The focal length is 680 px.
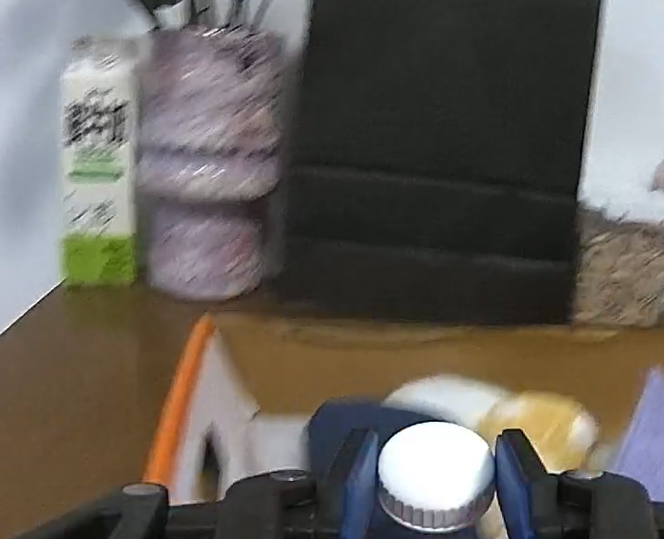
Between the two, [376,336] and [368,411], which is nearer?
[368,411]

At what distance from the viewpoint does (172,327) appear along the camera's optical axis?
1.836ft

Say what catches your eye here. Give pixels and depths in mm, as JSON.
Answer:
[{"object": "white-capped bottle", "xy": [436, 475], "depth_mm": 129}]

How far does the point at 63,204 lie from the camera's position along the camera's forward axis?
2.010ft

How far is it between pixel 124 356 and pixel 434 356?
24.2 centimetres

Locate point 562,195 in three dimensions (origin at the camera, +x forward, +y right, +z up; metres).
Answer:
(0.571, 0.201, 0.066)

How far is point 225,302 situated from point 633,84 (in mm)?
471

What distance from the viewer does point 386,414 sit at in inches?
12.06

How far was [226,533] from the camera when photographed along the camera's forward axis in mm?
86

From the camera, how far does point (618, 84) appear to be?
65.0 centimetres

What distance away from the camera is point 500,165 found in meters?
0.571

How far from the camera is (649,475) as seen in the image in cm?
27.9

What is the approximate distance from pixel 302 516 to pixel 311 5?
0.520 metres

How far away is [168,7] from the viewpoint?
56.4 centimetres

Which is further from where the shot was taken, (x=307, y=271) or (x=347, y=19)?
(x=307, y=271)

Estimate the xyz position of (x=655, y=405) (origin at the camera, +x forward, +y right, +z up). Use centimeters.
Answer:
(31.0, 16.1, -6.9)

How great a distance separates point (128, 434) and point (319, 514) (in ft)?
1.074
